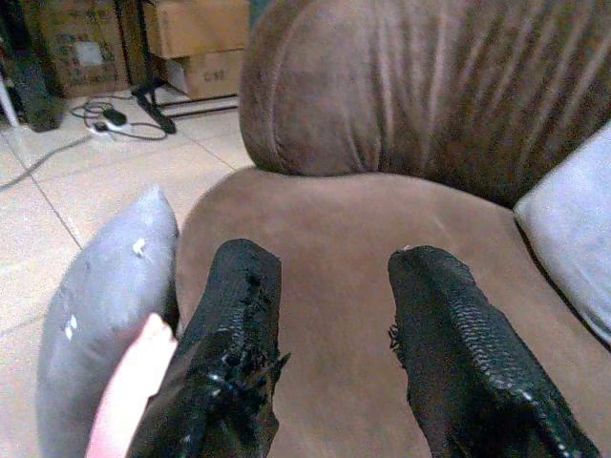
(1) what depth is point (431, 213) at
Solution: 54.7 centimeters
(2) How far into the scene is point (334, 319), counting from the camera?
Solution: 36.1 centimeters
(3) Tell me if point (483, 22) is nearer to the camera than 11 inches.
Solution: nope
